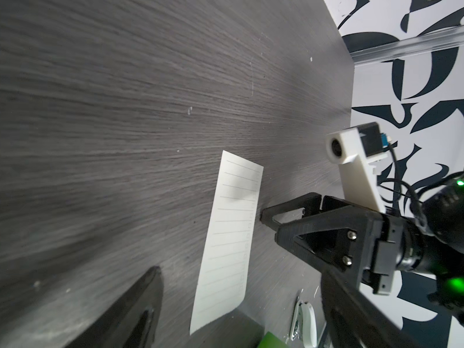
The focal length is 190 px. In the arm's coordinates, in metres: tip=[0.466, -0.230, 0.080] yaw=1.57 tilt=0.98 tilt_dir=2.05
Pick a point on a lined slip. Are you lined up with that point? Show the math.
Lined slip: at (224, 267)
Where the gripper would land if lowered vertically: (168, 243)
Offset right in the image ≈ 0.059 m
Offset up in the image ≈ -0.044 m
Image right, in the arm's axes = (cos(yaw), sin(yaw)) = (cos(1.57), sin(1.57)) = (0.001, 1.000)
Image up, in the arm's axes = (-sin(yaw), cos(yaw)) = (-1.000, 0.001)
Move = offset right × image right + offset up × image up = 0.059 × (0.001, 1.000) + (-0.044) × (-1.000, 0.001) = (0.044, 0.059) m
New position = tip + move = (0.466, -0.230) + (0.044, 0.059) = (0.510, -0.171) m
Length of the move = √(0.044² + 0.059²) = 0.074 m
Lined up (within 0.02 m)? 0.074 ≥ 0.02, so no
